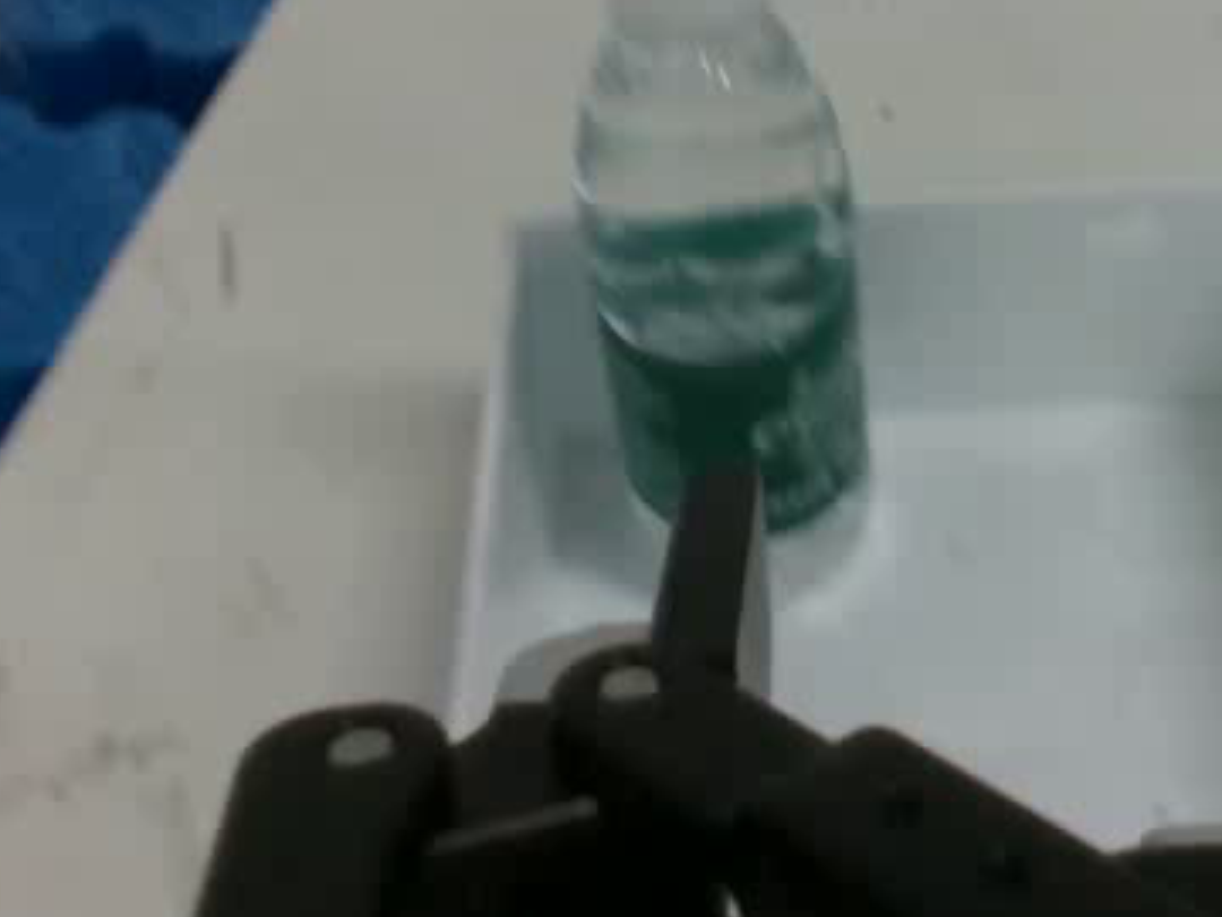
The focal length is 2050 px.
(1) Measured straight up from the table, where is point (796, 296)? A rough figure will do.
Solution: 112 mm.
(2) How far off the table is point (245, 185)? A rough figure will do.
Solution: 0 mm.
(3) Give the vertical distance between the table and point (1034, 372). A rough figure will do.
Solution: 20 mm.
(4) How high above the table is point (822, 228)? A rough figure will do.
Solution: 124 mm.
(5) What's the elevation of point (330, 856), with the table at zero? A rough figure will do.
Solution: 314 mm.
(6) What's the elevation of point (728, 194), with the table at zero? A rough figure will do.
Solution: 142 mm.
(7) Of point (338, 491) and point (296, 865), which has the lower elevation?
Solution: Point (338, 491).
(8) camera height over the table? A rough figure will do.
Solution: 422 mm.
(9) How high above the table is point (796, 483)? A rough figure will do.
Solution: 57 mm.
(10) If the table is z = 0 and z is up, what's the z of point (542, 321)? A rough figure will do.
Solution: 56 mm.
